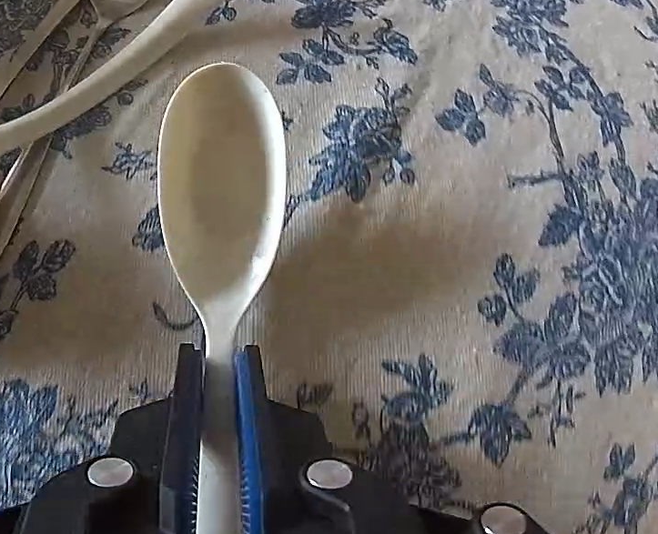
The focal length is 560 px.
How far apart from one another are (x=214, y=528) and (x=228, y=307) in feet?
0.17

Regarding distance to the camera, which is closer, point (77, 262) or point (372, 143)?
point (77, 262)

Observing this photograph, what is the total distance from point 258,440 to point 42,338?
0.07 meters

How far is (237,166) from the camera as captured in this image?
13.5cm

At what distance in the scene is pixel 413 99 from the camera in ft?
0.56

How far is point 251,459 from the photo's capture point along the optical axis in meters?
0.09

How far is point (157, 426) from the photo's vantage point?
0.09 m

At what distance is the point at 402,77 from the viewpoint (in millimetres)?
175

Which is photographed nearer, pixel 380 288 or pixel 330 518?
pixel 330 518

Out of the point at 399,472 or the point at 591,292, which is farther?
the point at 591,292

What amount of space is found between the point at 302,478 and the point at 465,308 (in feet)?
0.26

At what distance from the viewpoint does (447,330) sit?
0.14m

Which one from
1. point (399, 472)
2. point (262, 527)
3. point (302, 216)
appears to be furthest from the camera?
point (302, 216)

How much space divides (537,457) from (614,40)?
0.17 meters

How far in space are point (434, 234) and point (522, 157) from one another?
44 mm

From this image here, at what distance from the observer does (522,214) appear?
0.16 m

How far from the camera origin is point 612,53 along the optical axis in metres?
0.20

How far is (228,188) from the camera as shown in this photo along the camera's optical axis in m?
0.14

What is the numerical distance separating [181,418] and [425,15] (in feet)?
0.54

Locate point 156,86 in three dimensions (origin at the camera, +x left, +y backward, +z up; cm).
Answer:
(5.2, -16.2, 5.6)

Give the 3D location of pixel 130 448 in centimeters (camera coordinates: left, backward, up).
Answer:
(3.1, -8.4, -3.0)

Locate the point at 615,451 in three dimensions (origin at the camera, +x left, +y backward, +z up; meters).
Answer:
(-0.083, -0.139, -0.052)

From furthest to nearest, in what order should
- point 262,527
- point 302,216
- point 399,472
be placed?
point 302,216, point 399,472, point 262,527
